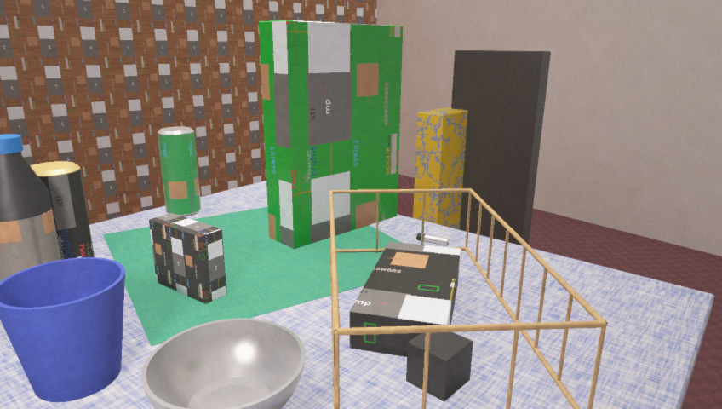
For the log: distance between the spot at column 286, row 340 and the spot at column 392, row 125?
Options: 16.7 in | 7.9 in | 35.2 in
16.7 in
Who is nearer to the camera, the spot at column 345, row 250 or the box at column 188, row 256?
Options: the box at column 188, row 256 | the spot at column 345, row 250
the box at column 188, row 256
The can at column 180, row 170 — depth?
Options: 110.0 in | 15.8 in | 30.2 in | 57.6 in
30.2 in
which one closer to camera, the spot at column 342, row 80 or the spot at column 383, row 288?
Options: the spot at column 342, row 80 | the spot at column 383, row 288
the spot at column 383, row 288
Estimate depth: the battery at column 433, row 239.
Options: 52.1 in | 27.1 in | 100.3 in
27.1 in
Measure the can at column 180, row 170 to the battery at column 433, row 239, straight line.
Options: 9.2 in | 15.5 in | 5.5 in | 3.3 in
15.5 in
